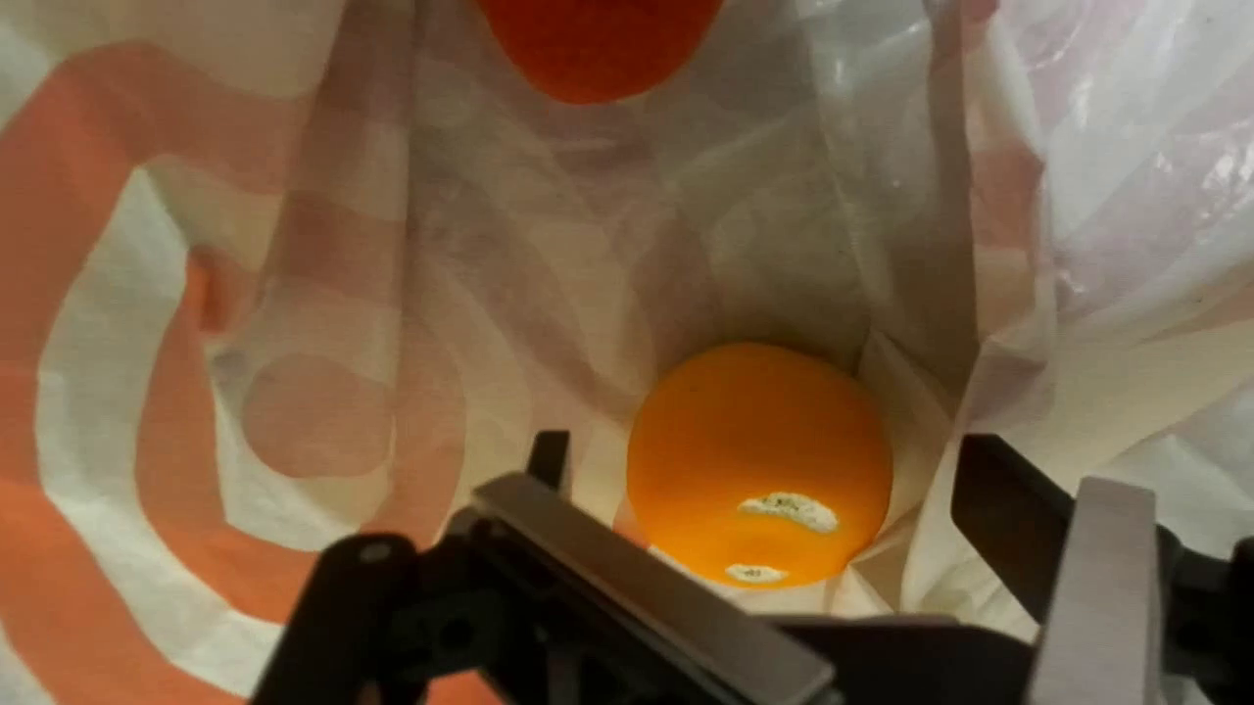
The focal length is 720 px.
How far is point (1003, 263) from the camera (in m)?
0.16
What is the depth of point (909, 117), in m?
0.15
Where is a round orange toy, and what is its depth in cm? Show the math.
Location: (759, 458)
Opposite edges: (627, 465), (891, 465)
Size in pixels = 891 - 627 = 264 px
Actual size ≈ 6.1 cm
Distance = focal length × actual size / size in pixels = 720 × 6.1 / 264 = 16.6 cm
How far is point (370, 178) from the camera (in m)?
0.16
